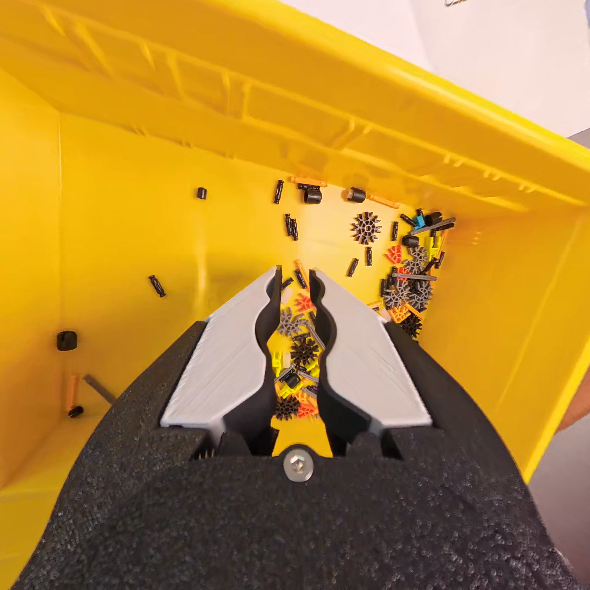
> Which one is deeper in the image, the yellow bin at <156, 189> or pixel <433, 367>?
The yellow bin at <156, 189>
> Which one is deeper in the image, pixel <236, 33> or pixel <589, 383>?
Pixel <589, 383>
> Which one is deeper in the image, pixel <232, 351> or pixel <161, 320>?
Pixel <161, 320>
